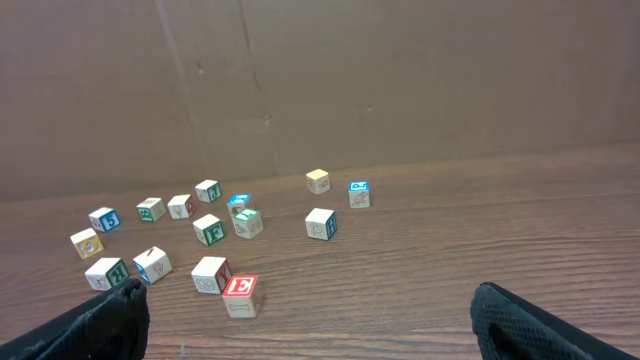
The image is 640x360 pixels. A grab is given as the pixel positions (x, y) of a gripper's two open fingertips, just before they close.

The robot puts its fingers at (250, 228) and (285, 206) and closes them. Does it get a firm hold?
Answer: No

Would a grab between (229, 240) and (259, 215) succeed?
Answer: Yes

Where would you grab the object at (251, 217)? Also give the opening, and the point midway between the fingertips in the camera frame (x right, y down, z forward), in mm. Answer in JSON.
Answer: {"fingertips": [[229, 234], [269, 222]], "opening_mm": 59, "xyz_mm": [-99, 72, 474]}

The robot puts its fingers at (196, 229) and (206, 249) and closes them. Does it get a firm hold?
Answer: Yes

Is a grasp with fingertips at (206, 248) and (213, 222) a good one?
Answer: Yes

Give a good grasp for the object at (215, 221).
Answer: [[193, 243], [225, 226]]

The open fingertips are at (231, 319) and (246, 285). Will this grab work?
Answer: Yes

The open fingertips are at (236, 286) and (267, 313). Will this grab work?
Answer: Yes

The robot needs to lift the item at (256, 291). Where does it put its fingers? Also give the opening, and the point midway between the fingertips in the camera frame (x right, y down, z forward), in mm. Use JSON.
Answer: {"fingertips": [[211, 324], [279, 287]], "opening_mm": 76, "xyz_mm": [-73, 133, 338]}

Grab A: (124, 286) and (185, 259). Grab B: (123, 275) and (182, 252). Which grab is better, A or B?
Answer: A

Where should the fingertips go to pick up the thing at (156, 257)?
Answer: [[133, 283], [176, 259]]

